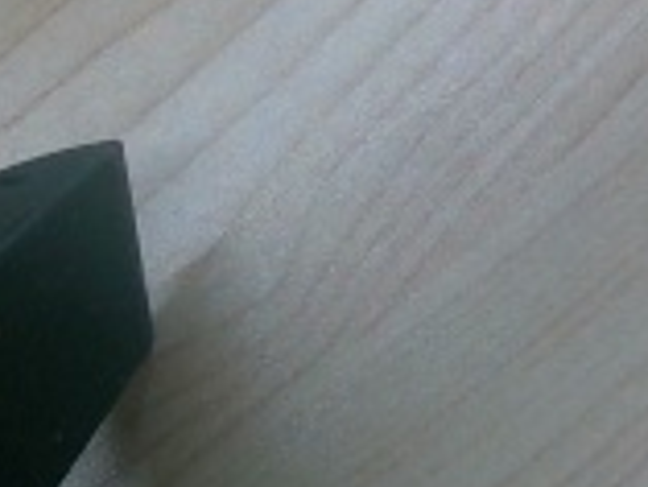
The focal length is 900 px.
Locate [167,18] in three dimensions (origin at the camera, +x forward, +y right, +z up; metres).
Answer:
(0.147, -0.024, 0.036)

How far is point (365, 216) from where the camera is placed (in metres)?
0.131

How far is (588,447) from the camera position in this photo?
0.116 metres

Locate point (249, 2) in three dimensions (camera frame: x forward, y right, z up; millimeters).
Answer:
(145, -11, 39)

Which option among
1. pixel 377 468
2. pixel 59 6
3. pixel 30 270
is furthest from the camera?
pixel 59 6

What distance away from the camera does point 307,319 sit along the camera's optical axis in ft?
0.422

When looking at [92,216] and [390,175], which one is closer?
[92,216]

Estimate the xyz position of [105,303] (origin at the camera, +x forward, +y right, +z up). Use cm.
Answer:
(9.2, -2.0, -0.6)

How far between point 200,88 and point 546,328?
0.064 meters

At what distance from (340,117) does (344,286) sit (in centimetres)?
2.6

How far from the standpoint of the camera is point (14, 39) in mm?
150

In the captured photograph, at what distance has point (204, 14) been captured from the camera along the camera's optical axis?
0.146 m

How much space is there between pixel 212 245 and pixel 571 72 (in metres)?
0.059

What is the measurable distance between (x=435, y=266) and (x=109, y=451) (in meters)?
0.049

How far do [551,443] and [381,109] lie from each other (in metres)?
0.055

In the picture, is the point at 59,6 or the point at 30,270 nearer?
the point at 30,270

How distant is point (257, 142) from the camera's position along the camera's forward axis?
138 millimetres

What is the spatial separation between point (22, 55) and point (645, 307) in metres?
0.102

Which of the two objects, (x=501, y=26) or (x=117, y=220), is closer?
(x=117, y=220)

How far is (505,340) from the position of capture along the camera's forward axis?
4.83 inches

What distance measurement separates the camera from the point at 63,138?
0.470 feet

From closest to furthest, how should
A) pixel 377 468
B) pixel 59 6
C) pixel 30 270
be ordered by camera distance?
pixel 30 270
pixel 377 468
pixel 59 6

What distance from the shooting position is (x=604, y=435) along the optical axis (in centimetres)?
11.6
